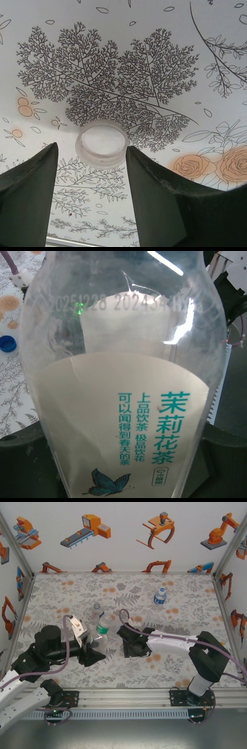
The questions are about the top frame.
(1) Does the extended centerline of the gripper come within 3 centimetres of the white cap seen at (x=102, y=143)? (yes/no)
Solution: yes
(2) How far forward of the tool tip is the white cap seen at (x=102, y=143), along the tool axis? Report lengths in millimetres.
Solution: 12
